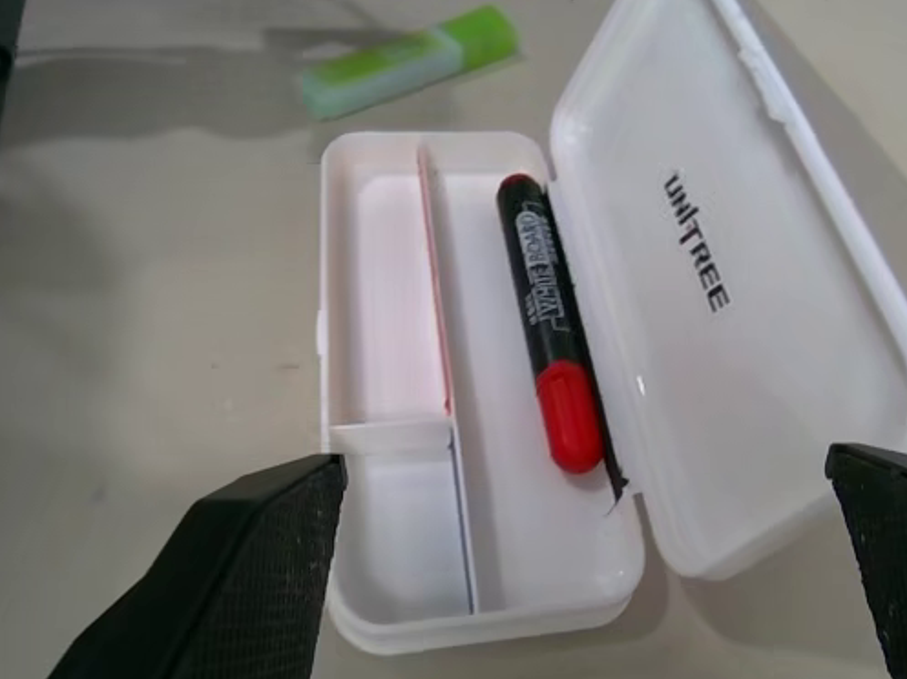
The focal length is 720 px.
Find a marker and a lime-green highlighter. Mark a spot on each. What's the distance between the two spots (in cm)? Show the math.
Marker: pixel (542, 278), depth ≈ 24.1 cm
Lime-green highlighter: pixel (360, 79), depth ≈ 30.5 cm
Gap across the image ≈ 12.5 cm
Depth gap = 30.5 - 24.1 = 6.4 cm
Straight-line distance = √(gap across the image² + depth gap²) = √(12.5² + 6.4²) = 14.0 cm
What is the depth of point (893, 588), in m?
0.086
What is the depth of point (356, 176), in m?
0.282
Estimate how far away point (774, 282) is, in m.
0.168
